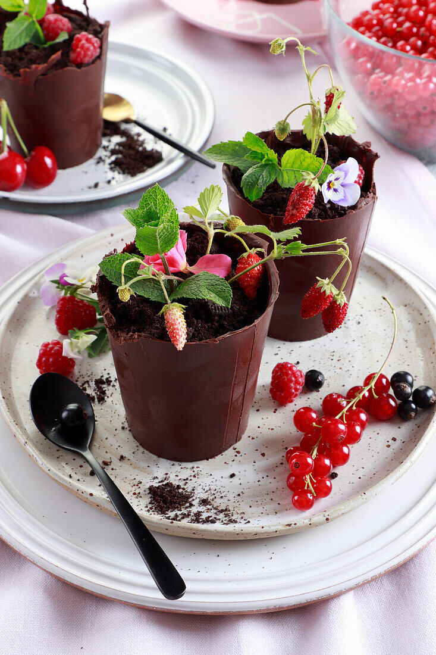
Input: In the real world, how long is the chocolate pot dessert @ [191, 374]? Give it in inches. Round it. Don't use digits.
Output: Four inches
Input: Estimate how far the gold spoon @ [128, 112] lies from the chocolate pot dessert @ [191, 374] in the physical scene. Give it in inches. Round it. Don't use digits.
Output: Thirteen inches
Input: Based on this photo, what's the distance between the wild strawberry @ [251, 275] and the black spoon @ [77, 437]? Give it in inches. Round it. Don't use digits.
Output: Four inches
Input: How much distance separates the camera from the gold spoon @ [128, 112]? Give it in inches. Round it. Don't use digits.
Output: Twenty-six inches
